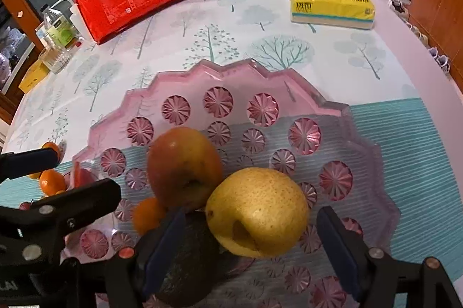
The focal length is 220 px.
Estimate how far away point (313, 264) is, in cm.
14.1
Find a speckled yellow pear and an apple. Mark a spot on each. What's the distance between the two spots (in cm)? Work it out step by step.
Speckled yellow pear: pixel (256, 213), depth ≈ 12.4 cm
Apple: pixel (183, 162), depth ≈ 15.0 cm
Offset in the image plane ≈ 5.9 cm
Depth offset = 15.0 - 12.4 = 2.6 cm
Distance = √(offset in the image plane² + depth offset²) = √(5.9² + 2.6²) = 6.4 cm
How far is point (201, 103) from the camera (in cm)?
19.7
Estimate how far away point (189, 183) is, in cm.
15.4
